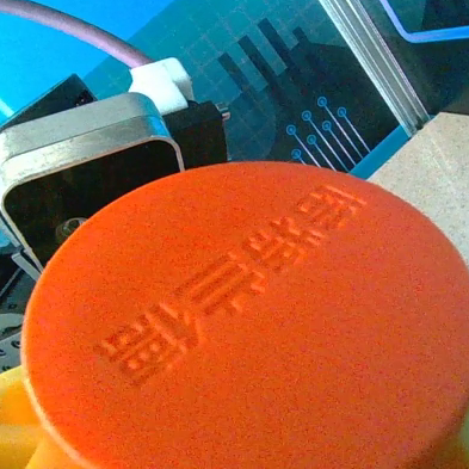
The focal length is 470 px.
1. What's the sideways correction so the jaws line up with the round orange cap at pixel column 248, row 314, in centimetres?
left 0.3
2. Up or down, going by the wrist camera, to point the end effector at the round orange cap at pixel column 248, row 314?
up
